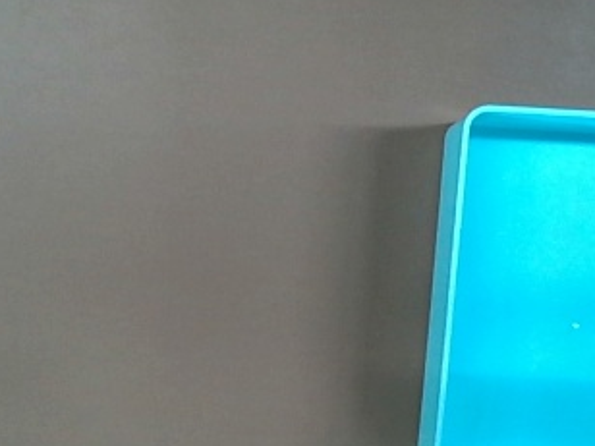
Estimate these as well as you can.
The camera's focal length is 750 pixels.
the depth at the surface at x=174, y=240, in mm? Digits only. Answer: 556
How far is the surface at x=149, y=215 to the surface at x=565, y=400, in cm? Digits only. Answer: 34.8
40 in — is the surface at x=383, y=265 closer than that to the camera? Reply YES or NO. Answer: YES.
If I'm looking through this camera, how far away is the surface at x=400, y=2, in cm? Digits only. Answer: 53.7
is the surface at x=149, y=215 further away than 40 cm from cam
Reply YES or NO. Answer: YES.
